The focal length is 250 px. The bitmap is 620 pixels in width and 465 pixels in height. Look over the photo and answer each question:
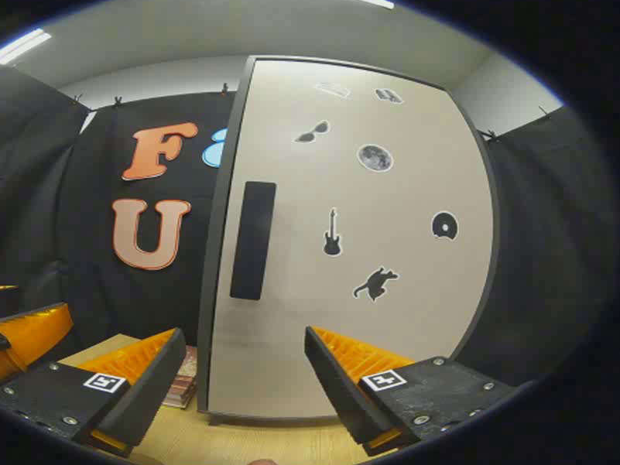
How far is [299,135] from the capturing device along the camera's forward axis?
0.29 meters

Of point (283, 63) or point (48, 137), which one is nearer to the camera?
point (283, 63)

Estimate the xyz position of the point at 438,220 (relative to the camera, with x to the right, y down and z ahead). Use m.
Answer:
(0.176, -0.018, 0.301)

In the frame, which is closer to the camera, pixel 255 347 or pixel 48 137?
pixel 255 347

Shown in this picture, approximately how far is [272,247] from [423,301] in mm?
210

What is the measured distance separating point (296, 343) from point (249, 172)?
0.769 ft

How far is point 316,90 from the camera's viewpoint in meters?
0.32

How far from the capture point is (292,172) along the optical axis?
0.28 m

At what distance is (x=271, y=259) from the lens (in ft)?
0.87

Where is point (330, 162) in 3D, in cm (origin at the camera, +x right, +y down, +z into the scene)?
(2.8, -9.6, 29.2)

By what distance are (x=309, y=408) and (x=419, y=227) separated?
301mm

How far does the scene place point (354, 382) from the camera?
8.1 centimetres

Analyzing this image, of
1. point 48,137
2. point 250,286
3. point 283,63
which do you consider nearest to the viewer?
point 250,286

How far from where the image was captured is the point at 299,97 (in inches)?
12.17

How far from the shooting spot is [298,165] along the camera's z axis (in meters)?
0.28

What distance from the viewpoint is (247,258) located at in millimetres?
241

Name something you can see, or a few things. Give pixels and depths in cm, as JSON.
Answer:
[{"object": "cabinet door", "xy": [350, 246], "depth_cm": 28.0}]

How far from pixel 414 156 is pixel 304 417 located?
1.412 feet
